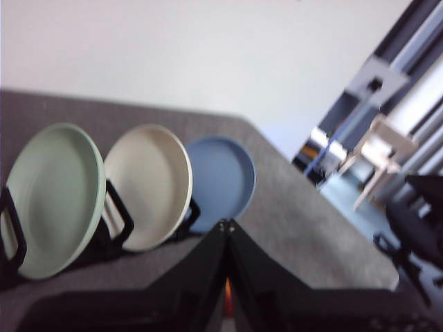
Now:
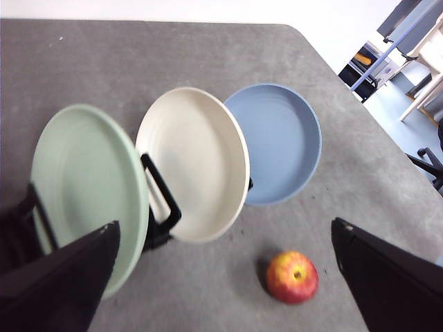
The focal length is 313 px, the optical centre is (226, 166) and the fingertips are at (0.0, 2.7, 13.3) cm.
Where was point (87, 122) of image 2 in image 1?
[62, 140]
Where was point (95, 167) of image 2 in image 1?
[63, 176]
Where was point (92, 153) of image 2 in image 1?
[62, 165]
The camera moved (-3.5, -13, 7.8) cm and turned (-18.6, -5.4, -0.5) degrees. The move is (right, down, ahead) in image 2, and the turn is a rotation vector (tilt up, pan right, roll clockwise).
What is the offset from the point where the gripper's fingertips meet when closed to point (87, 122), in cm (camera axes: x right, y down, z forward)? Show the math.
Same point in image 1: (62, 140)
Lens distortion: small
With the camera's turn undone = (62, 140) rotated by (18.6, 5.4, 0.5) degrees = (87, 33)
Parallax in y = 33 − 122 = -89 px
Pixels from centre = 33 − 166 = -133 px
Depth = (focal length × move down − pixels from centre × move ahead) ÷ parallax = (313 × (-13) − (-133) × 7.8) ÷ (-89) = (-4069 − (-1037.4)) ÷ (-89) = -3031.6 ÷ (-89) = 34.1 cm
Right of the camera = (x − centre x) × depth ÷ focal length = (87 − 226) × 34.1 ÷ 313 = -15.1 cm
Down from the camera = (y − centre y) × depth ÷ focal length = (122 − 166) × 34.1 ÷ 313 = -4.8 cm
Offset = (right, down, depth) − fingertips = (-15.1, -4.8, 34.1) − (0.0, 2.7, 13.3) = (-15.1, -7.5, 20.8) cm
Would closing now pinch that exact spot? no
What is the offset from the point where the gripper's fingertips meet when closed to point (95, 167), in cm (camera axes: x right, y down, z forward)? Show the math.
Same point in image 1: (63, 176)
Lens distortion: small
With the camera's turn undone = (63, 176) rotated by (18.6, 5.4, 0.5) degrees = (93, 72)
Parallax in y = 72 − 167 = -95 px
Pixels from centre = 72 − 166 = -94 px
Depth = (focal length × move down − pixels from centre × move ahead) ÷ parallax = (313 × (-13) − (-94) × 7.8) ÷ (-95) = (-4069 − (-733.2)) ÷ (-95) = -3335.8 ÷ (-95) = 35.1 cm
Right of the camera = (x − centre x) × depth ÷ focal length = (95 − 226) × 35.1 ÷ 313 = -14.7 cm
Down from the camera = (y − centre y) × depth ÷ focal length = (167 − 166) × 35.1 ÷ 313 = 0.1 cm
Offset = (right, down, depth) − fingertips = (-14.7, 0.1, 35.1) − (0.0, 2.7, 13.3) = (-14.7, -2.6, 21.8) cm
Would closing now pinch that exact spot? no
